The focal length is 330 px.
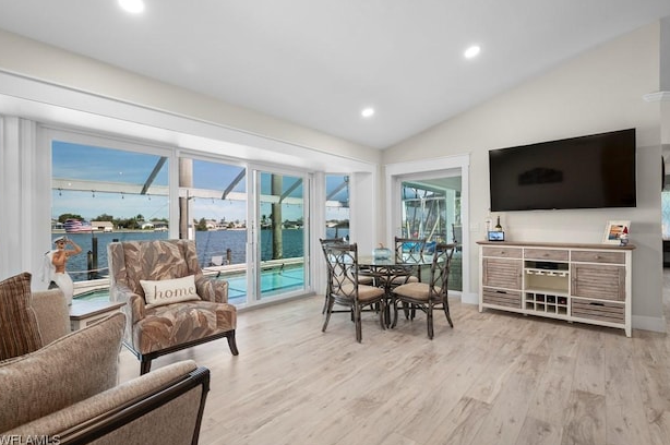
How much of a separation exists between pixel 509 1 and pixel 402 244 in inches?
134

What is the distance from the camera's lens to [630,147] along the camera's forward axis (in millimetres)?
3507

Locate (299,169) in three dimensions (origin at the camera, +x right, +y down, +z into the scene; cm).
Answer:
(-56, -84, 520)

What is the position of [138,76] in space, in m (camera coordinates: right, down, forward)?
(-1.74, -1.28, 2.88)

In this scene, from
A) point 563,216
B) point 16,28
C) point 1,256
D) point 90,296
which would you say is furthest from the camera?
point 563,216

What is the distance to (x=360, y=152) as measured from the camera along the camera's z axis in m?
5.30

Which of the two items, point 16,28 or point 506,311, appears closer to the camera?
point 16,28

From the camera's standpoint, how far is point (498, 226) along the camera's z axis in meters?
4.38

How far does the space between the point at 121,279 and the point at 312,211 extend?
3.02 meters

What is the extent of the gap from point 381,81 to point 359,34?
861mm

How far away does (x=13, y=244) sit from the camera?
2.70m

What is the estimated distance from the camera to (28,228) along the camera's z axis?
9.07ft

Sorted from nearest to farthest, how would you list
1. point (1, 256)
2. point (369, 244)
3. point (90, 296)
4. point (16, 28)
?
point (16, 28), point (1, 256), point (90, 296), point (369, 244)

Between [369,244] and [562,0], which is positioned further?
[369,244]

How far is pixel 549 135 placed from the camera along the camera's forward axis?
13.6 feet

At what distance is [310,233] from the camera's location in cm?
541

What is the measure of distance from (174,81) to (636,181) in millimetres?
4926

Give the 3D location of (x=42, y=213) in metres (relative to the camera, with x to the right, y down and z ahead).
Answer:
(-2.58, -0.08, 2.88)

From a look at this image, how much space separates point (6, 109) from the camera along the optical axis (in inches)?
98.6

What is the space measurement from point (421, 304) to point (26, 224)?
365cm

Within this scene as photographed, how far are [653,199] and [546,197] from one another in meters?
0.97

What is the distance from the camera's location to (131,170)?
3.52 metres
